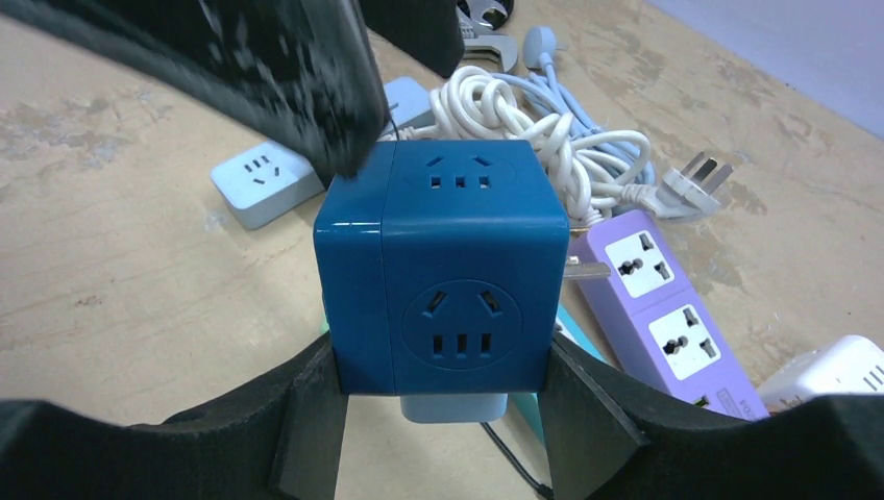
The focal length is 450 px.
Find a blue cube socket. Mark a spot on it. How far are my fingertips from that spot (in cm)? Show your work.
Where the fingertips would meet: at (444, 336), depth ≈ 14.8 cm
Blue cube socket: at (440, 233), depth ≈ 10.1 cm
Ahead = object depth - fingertip depth = 10.1 - 14.8 = -4.7 cm
Right of the fingertips ≈ 0.0 cm
Down from the fingertips ≈ -3.1 cm
Total distance = √(ahead² + right² + down²) = √((-4.7)² + 0.0² + (-3.1)²) = 5.6 cm
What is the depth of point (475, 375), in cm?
12.1
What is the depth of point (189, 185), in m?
0.324
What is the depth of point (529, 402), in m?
0.249
